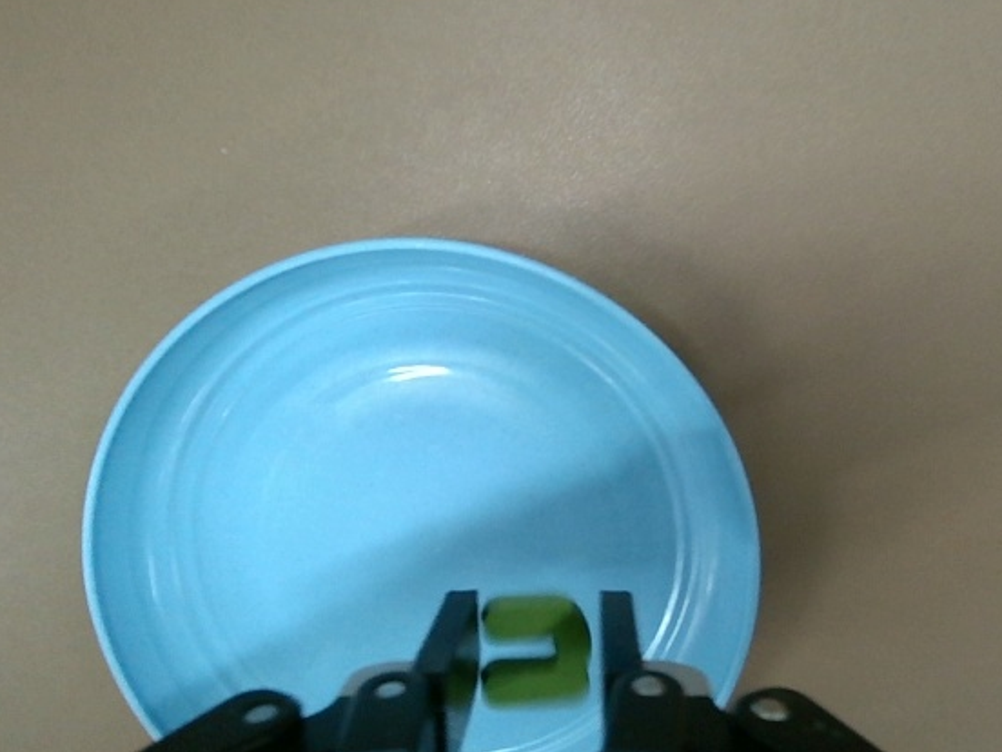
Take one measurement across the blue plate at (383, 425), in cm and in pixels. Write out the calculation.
True span ≈ 18.6 cm
Opposite edges: (87, 499), (737, 457)
Apparent span = √((737 − 87)² + (499 − 457)²) = 651 px
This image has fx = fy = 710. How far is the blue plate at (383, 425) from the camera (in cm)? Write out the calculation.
Distance from the camera = focal length × true span ÷ apparent span = 710 × 18.6 ÷ 651 = 20.3 cm
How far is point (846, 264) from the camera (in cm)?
21.2
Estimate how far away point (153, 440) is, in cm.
20.7
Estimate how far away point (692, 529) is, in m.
0.215
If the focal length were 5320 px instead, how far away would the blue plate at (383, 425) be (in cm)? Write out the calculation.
Distance from the camera = focal length × true span ÷ apparent span = 5320 × 18.6 ÷ 651 = 152.0 cm
